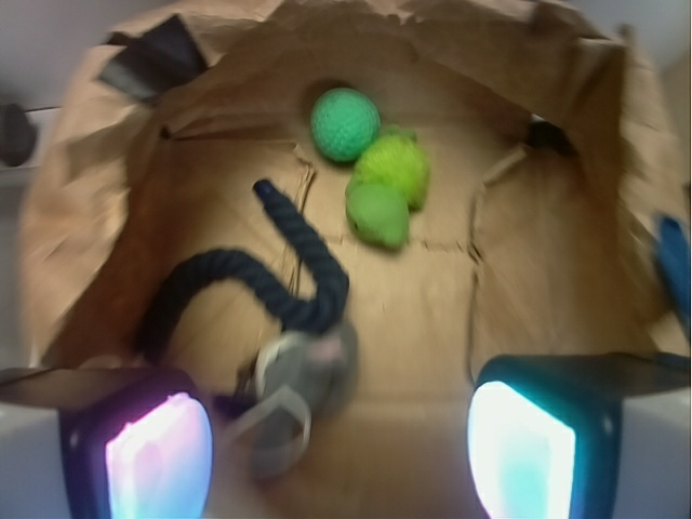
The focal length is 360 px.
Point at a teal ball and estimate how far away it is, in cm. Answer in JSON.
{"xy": [346, 123], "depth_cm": 20.0}
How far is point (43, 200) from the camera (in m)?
0.122
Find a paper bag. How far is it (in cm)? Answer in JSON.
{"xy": [87, 216], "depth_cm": 12.0}
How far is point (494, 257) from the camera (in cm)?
21.6
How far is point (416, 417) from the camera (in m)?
0.202
